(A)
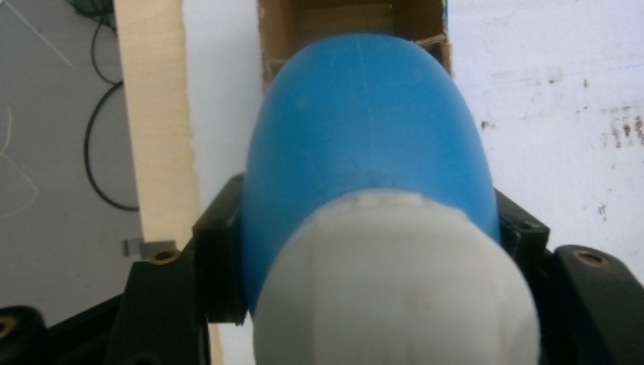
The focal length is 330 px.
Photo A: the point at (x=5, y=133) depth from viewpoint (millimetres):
1135
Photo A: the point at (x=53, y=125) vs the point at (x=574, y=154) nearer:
point at (x=574, y=154)
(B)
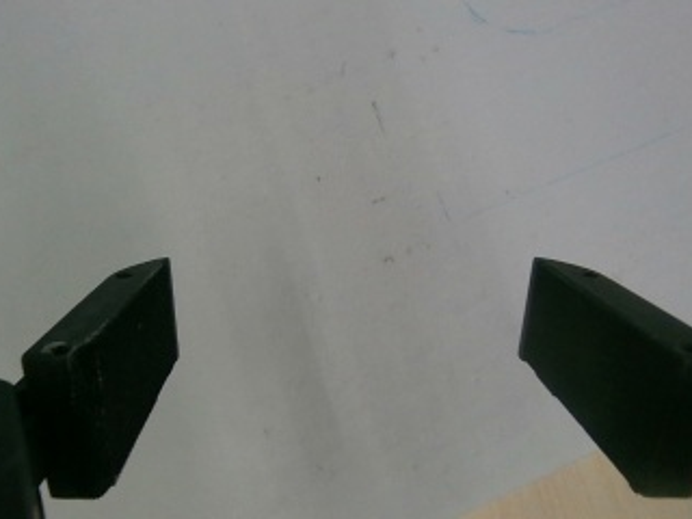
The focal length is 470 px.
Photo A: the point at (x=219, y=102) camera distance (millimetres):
357
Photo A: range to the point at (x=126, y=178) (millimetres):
1113
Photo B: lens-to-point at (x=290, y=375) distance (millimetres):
201
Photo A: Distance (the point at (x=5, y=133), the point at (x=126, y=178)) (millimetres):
463
